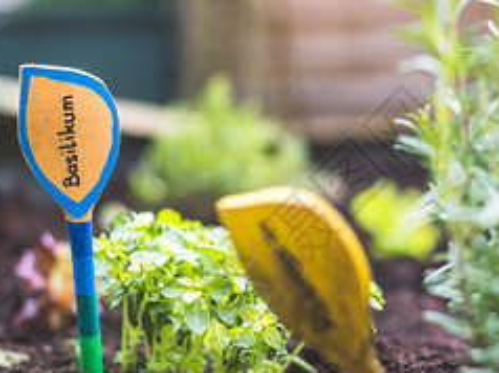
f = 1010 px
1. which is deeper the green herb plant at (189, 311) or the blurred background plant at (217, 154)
the blurred background plant
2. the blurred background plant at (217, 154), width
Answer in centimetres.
20.3 cm
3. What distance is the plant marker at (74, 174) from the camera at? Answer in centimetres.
58.3 cm
